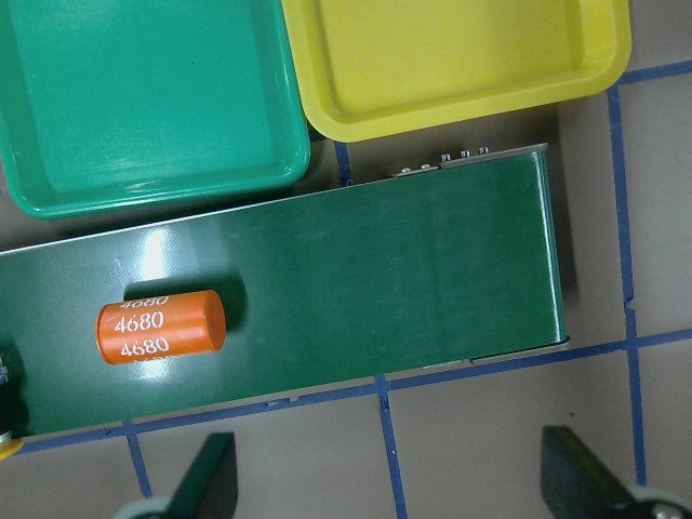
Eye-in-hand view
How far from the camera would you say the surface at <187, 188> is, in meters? 0.42 meters.
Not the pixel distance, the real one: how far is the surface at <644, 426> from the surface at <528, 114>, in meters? 0.32 meters.
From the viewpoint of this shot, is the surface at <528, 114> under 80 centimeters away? Yes.
